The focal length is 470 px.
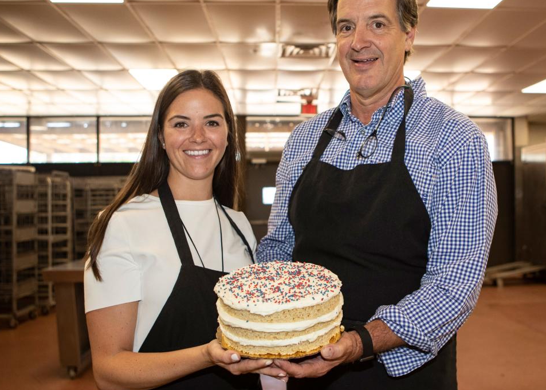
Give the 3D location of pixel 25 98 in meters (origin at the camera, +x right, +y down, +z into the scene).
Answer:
(-4.43, -1.72, 8.54)

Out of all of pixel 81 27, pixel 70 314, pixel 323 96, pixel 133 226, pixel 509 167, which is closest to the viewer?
pixel 133 226

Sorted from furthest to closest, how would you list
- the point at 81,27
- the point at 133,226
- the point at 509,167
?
the point at 509,167
the point at 81,27
the point at 133,226

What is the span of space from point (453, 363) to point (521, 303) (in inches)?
257

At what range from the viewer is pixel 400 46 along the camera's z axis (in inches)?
62.2

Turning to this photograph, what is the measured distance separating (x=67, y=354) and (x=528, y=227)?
29.6 ft

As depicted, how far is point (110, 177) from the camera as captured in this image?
9276 millimetres

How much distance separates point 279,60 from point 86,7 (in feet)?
8.53

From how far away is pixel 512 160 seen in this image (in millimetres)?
10543

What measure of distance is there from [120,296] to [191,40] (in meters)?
4.95

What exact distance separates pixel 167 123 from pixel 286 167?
0.48 metres

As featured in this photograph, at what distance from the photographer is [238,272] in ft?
4.53

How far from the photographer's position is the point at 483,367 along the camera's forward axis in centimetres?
435

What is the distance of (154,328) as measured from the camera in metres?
1.41

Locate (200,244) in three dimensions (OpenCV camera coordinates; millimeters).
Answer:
(-244, 166, 1567)

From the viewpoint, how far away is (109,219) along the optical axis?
57.4 inches

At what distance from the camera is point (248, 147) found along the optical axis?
423 inches

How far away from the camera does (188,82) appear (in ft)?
5.20

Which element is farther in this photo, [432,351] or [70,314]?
[70,314]

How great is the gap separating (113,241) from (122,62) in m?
5.69

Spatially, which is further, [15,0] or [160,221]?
[15,0]

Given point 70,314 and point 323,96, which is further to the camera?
point 323,96

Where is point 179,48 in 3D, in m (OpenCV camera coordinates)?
(-1.20, -1.86, 6.05)
